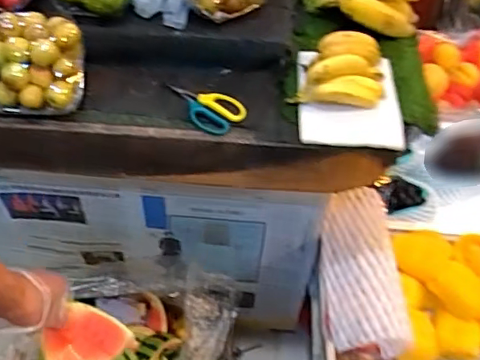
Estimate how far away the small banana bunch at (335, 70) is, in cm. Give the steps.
Opposite edges: (298, 87), (383, 87)
Physical size ≈ 12.7 cm
Size in pixels = 383 − 298 = 85 px
Focal length ≈ 530 px
Depth = focal length × physical size ÷ size in pixels = 530 × 12.7 ÷ 85 = 79.2 cm
